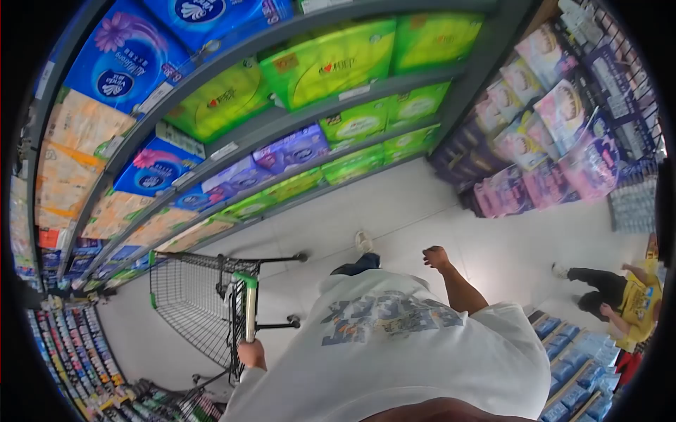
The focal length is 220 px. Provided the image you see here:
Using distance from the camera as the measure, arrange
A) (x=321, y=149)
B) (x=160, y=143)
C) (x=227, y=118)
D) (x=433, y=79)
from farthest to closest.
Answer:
(x=321, y=149) > (x=433, y=79) > (x=227, y=118) > (x=160, y=143)

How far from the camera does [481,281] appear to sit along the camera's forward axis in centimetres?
129.2

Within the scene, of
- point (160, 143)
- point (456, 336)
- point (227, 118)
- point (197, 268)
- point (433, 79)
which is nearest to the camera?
point (456, 336)

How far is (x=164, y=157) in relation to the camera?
47.9 centimetres

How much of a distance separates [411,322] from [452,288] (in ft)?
1.03

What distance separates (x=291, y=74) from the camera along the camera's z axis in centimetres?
42.7

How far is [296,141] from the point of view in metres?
0.73

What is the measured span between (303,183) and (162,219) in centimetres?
83.6

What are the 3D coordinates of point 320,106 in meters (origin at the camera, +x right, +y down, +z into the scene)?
(-0.068, -0.327, 0.604)

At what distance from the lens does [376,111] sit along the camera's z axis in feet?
2.47

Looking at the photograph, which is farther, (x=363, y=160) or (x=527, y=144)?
(x=363, y=160)

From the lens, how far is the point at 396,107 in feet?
2.46

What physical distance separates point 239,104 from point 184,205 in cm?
61.1

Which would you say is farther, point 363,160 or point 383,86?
point 363,160

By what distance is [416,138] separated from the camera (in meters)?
1.09

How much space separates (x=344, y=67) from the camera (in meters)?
0.46

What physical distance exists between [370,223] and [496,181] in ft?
2.79

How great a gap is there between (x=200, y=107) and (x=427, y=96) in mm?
812

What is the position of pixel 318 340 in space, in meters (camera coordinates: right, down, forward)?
(-0.032, 0.166, 0.247)

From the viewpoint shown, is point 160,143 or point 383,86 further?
point 383,86

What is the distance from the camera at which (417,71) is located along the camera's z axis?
1.859 feet

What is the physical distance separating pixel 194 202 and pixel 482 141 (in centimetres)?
131.6

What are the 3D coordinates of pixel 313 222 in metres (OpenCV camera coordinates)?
(-0.197, 0.060, 1.444)
